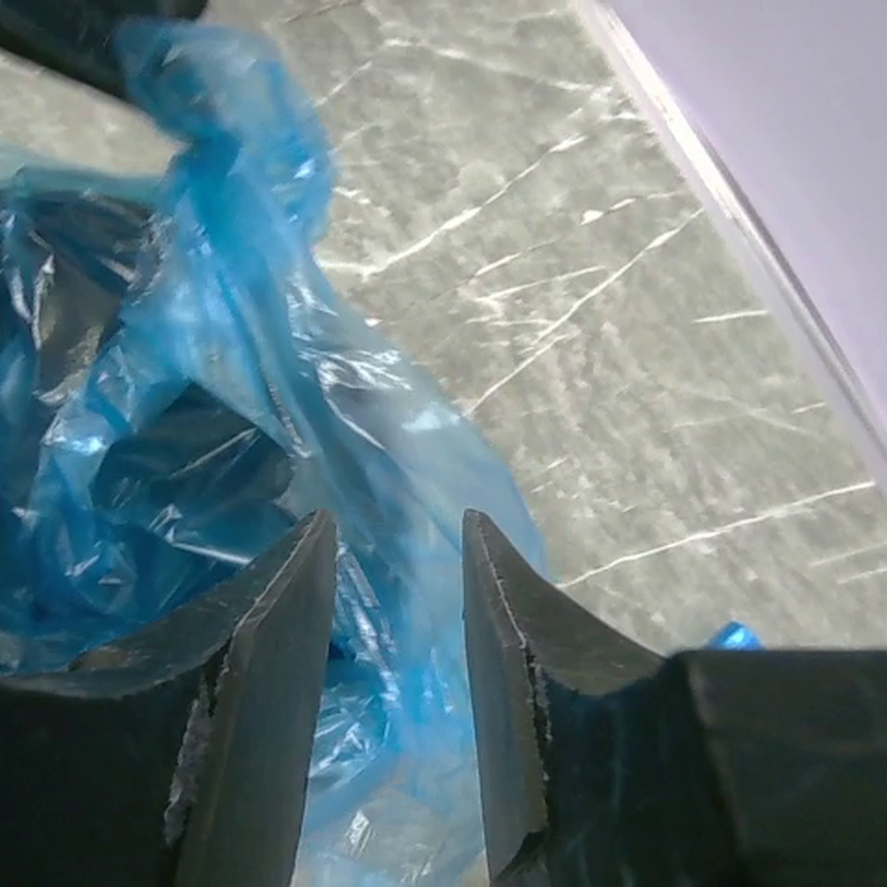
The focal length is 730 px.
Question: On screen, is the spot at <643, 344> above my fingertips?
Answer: yes

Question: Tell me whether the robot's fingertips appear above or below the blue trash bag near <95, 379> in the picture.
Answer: below

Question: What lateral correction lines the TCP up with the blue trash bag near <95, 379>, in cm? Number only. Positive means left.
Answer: 7.6

